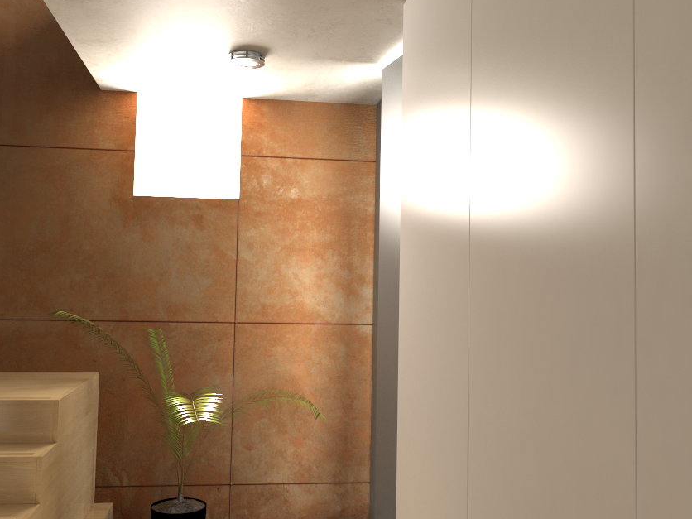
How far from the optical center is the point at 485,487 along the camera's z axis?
1.81 meters

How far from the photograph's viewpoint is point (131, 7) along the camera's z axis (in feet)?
9.45

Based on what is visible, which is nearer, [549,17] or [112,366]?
[549,17]

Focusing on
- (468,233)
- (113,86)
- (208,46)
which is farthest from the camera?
(113,86)

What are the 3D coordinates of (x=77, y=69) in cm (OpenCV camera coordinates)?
(-153, -109, 413)

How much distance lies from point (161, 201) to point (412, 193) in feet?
6.75

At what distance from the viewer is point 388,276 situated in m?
3.42

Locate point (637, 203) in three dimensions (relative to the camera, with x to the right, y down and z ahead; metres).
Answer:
(0.46, -0.09, 1.16)

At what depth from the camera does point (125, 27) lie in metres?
3.12

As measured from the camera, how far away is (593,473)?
129cm

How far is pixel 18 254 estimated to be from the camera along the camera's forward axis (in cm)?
405

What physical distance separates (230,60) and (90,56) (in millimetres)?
710

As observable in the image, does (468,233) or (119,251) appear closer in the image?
(468,233)

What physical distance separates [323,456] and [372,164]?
1.74 meters

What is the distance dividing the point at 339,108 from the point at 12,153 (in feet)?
6.19

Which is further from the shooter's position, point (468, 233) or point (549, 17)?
point (468, 233)

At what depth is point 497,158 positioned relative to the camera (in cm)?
177

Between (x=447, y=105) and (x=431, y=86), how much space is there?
0.67ft

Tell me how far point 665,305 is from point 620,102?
354 millimetres

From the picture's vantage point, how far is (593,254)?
130 centimetres

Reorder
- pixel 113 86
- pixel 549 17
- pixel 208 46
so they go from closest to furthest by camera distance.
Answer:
pixel 549 17 → pixel 208 46 → pixel 113 86

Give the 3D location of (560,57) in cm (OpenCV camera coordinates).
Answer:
(42, -40, 144)

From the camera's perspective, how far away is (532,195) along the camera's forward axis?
1563 millimetres
